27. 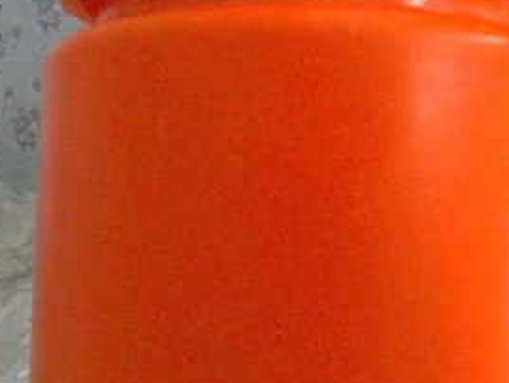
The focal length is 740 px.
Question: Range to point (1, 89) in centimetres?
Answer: Around 77.0 centimetres

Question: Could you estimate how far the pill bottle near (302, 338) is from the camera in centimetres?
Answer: Around 5.1 centimetres

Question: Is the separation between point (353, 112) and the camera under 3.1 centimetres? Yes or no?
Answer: No

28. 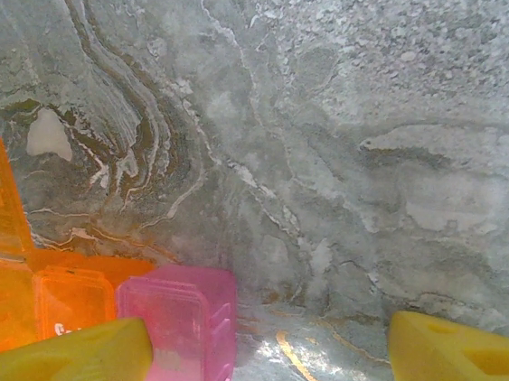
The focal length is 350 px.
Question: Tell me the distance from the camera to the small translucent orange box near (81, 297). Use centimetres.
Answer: Around 10.4 centimetres

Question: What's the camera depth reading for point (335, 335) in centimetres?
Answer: Around 9.9 centimetres

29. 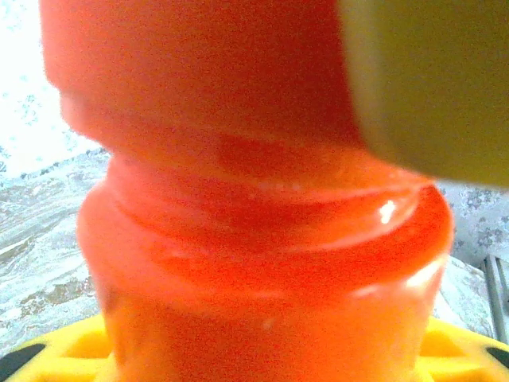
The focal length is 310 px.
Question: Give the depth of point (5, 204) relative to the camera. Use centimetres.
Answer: Around 42.6 centimetres

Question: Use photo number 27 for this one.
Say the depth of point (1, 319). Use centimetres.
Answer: Around 53.7 centimetres

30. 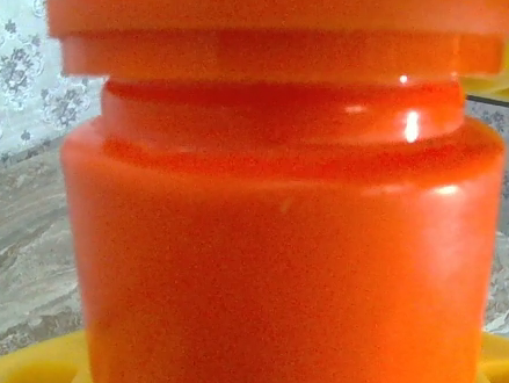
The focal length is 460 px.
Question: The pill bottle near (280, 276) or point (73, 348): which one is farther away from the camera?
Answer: Point (73, 348)

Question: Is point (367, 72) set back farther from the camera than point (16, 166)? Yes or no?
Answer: No

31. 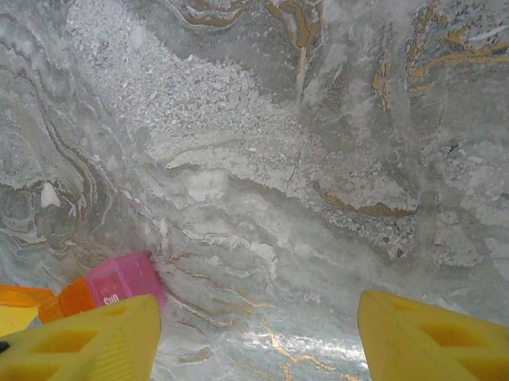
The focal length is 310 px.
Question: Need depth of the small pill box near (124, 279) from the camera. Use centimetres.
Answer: Around 15.4 centimetres

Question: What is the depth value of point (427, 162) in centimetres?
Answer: Around 11.2 centimetres

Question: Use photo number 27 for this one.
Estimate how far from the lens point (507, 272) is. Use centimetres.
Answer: Around 5.4 centimetres

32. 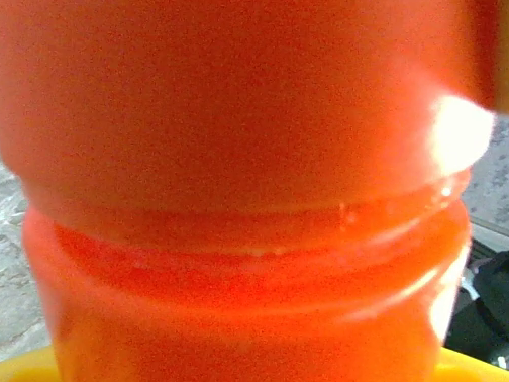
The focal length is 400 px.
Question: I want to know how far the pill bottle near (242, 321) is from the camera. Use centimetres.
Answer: Around 4.7 centimetres

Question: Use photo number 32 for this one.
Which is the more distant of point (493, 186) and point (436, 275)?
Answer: Point (493, 186)

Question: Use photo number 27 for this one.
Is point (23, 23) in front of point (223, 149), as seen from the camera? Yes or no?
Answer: No

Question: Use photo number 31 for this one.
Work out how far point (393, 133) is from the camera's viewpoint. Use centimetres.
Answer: Around 11.6 centimetres

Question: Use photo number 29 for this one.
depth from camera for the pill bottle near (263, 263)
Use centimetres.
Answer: Around 5.0 centimetres

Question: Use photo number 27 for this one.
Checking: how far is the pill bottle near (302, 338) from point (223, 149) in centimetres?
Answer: Around 1.4 centimetres

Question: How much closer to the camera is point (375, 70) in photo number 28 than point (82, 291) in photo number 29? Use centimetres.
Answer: 26.2 centimetres

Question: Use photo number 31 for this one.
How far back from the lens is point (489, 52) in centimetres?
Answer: Around 10.2 centimetres

